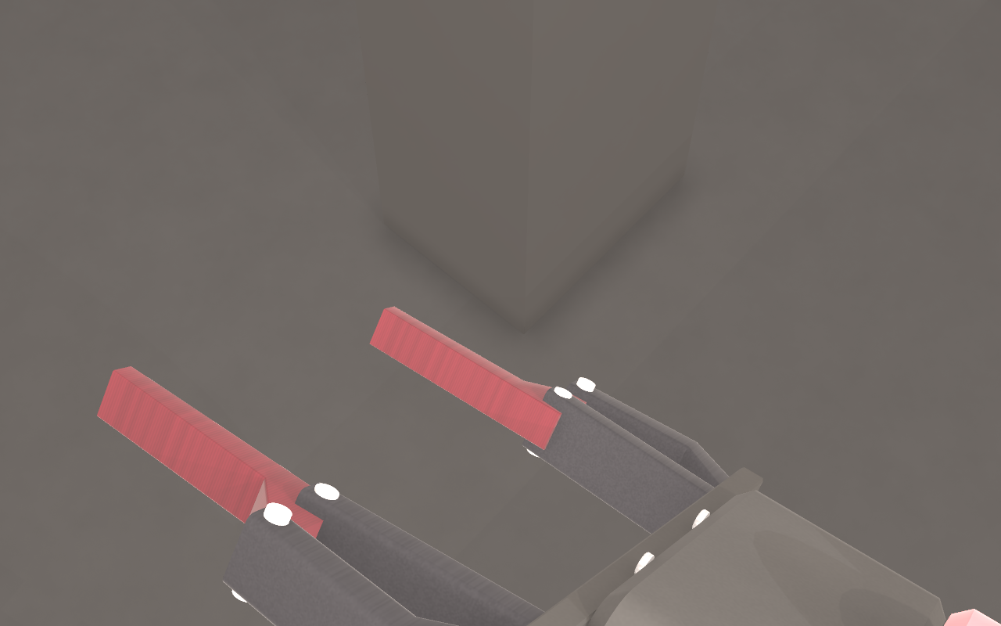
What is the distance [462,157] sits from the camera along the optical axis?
4.412 ft

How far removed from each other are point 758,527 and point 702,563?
3.2cm

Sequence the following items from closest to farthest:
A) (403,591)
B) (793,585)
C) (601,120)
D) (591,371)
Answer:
(403,591) → (793,585) → (601,120) → (591,371)

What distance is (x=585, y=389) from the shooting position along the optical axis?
368 mm

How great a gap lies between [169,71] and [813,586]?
1512mm

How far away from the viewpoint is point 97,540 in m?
1.430

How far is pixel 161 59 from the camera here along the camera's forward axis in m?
1.707

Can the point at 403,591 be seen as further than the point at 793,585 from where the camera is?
No

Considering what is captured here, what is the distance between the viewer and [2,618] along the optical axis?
139.4 centimetres

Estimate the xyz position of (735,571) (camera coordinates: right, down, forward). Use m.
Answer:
(0.044, 0.048, 0.280)

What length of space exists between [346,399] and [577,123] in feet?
1.300

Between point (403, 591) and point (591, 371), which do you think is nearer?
point (403, 591)

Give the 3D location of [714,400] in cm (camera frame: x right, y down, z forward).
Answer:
(21.5, 8.8, 150.1)

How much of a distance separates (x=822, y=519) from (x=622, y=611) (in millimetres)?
1233

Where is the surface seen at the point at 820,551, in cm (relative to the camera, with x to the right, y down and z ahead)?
(6.6, 4.9, 30.7)

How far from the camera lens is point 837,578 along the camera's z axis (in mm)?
297

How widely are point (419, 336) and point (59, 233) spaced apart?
1313mm

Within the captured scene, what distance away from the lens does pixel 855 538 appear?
4.695 ft

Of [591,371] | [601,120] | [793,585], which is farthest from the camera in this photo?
[591,371]

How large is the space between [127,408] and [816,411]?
128.0cm

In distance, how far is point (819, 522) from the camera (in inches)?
56.65

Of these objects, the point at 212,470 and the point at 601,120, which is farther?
the point at 601,120

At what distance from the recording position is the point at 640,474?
1.126ft
